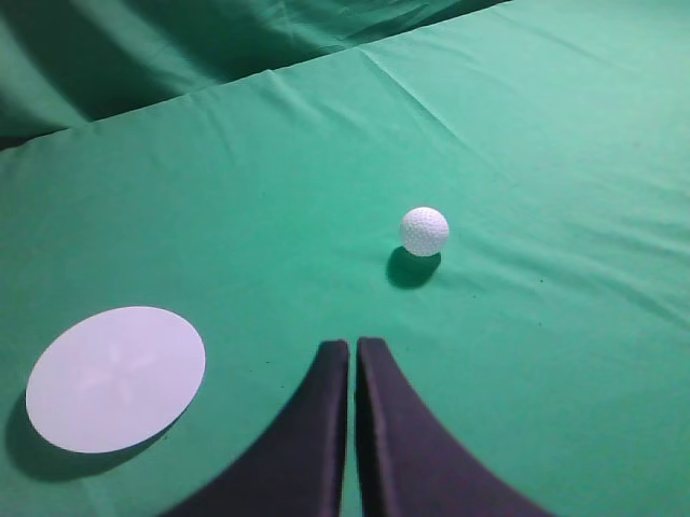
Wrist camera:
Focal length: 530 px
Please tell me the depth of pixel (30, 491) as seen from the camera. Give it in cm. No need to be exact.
33 cm
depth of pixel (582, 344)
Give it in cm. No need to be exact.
37 cm
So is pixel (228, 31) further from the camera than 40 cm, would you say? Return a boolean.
true
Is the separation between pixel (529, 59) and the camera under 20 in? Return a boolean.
false
